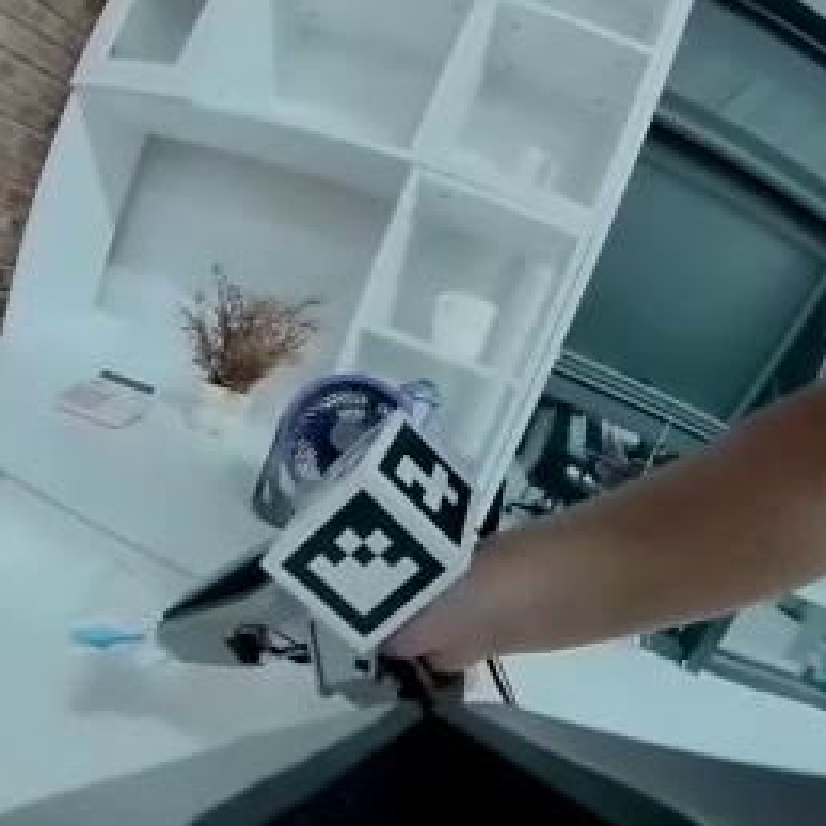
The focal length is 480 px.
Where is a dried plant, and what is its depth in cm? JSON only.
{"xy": [244, 334], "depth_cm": 69.1}
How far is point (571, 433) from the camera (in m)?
1.401
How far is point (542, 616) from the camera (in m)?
0.231
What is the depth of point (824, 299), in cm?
119.2
